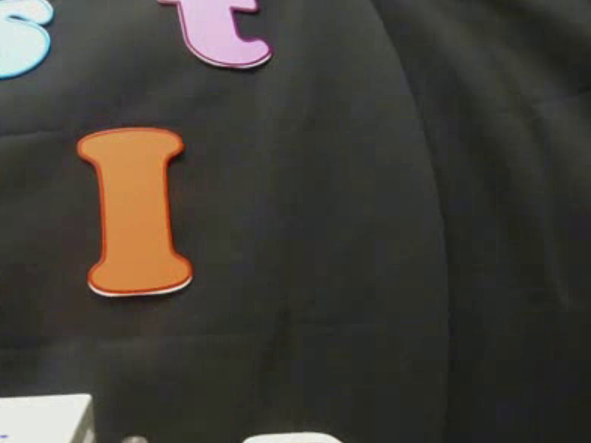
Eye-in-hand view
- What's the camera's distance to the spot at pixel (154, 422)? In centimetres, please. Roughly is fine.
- Around 65 cm.
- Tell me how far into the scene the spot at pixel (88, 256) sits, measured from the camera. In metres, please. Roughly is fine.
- Approximately 0.68 m.
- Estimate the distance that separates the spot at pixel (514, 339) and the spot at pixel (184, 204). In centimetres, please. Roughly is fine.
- approx 59 cm
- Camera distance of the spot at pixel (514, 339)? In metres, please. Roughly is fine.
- It's about 0.74 m away.
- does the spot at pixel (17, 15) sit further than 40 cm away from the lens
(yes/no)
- Yes.
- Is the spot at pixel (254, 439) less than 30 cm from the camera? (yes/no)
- No.
